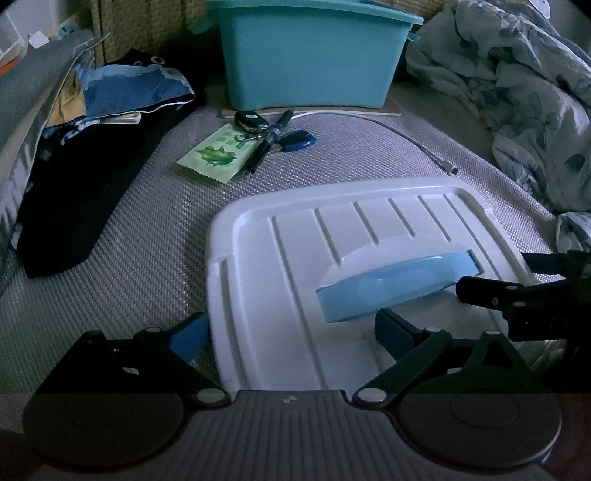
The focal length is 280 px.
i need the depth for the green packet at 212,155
24.2 centimetres.

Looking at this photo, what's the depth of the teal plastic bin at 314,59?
26.7 centimetres.

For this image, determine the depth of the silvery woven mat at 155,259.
18.5 centimetres.

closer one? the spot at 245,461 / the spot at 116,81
The spot at 245,461.

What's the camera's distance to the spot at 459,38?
29.9 centimetres.

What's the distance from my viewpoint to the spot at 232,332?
14.4 centimetres.

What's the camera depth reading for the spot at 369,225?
19.8 centimetres.

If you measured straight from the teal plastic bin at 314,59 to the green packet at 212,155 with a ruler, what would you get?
16.9 centimetres.

